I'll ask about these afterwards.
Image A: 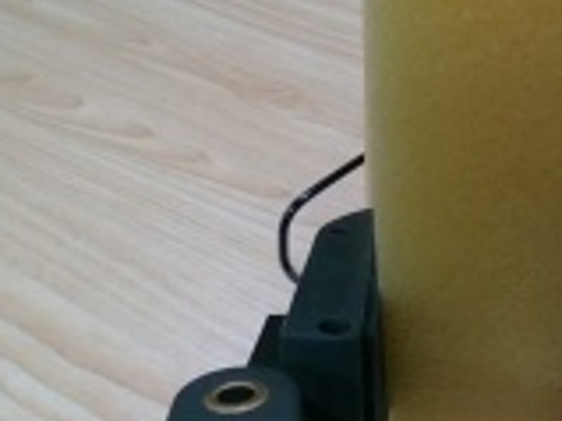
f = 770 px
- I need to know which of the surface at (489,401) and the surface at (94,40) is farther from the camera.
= surface at (94,40)
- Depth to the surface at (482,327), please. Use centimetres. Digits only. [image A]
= 7.8
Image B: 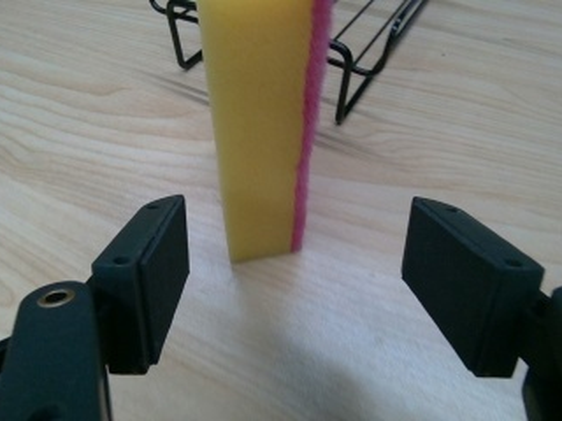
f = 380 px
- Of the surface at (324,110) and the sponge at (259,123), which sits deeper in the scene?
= surface at (324,110)
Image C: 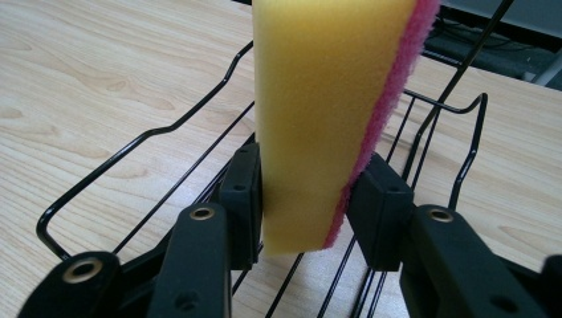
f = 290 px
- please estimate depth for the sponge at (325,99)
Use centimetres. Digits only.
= 5.9
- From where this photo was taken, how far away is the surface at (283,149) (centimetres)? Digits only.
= 7.2
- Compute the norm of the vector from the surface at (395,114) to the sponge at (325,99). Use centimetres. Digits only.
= 19.6
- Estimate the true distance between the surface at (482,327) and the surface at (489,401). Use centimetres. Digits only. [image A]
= 1.2
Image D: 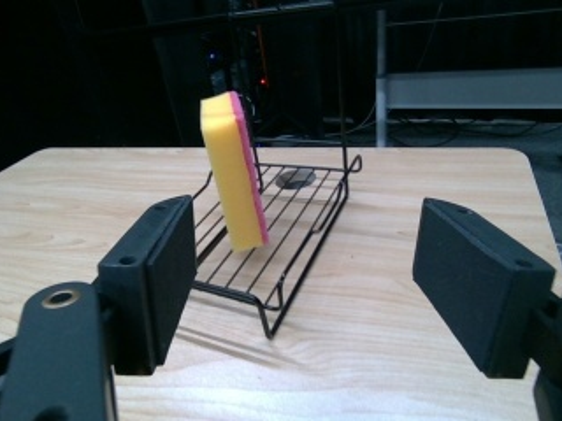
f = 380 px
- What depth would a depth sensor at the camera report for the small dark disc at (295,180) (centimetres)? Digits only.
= 46.1
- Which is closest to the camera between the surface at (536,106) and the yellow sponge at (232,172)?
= yellow sponge at (232,172)
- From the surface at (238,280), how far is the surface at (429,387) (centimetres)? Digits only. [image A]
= 22.3
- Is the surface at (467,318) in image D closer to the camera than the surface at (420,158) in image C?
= yes
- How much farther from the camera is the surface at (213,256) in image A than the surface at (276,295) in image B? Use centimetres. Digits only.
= 16.9
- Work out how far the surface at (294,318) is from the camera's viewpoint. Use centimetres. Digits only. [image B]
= 14.4
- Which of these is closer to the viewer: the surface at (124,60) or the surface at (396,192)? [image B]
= surface at (396,192)
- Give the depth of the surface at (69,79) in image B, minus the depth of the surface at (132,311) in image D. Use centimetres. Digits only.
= 16.4
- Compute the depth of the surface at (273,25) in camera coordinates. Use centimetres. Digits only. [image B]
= 8.2
